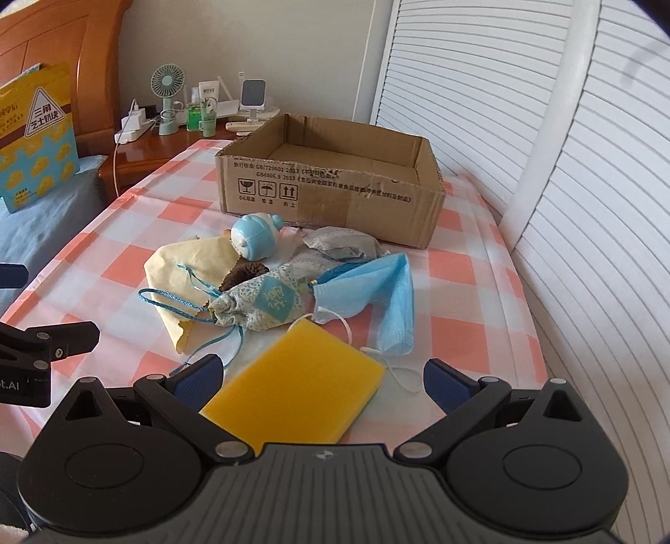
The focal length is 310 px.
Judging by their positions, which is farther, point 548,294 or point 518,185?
point 518,185

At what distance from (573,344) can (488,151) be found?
1.220 ft

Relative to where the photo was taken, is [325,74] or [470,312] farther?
[325,74]

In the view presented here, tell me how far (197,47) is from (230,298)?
96.0cm

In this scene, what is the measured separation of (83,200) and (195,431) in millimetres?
734

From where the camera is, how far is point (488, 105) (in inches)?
18.02

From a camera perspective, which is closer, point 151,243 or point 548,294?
point 151,243

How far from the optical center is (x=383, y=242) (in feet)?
1.132

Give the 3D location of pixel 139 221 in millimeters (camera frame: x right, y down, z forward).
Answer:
(-228, -79, 329)

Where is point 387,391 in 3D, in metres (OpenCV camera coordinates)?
(0.044, 0.076, 0.214)

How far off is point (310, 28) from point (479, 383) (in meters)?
1.077

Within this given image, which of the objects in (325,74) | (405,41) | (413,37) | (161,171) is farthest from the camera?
(325,74)

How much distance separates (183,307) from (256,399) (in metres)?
0.114

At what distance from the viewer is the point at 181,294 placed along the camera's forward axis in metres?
0.250

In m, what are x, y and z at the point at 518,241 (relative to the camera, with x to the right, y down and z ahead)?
(0.292, -0.068, 0.407)

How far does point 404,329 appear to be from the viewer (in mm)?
208

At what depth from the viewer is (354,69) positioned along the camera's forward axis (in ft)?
2.857

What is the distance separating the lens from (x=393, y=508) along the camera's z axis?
44 mm

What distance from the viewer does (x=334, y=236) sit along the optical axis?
292mm

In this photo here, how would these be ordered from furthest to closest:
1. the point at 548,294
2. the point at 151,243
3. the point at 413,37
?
the point at 413,37 > the point at 548,294 > the point at 151,243

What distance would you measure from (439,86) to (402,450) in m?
0.777

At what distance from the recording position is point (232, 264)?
28.2cm

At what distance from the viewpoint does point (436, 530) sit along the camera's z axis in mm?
38
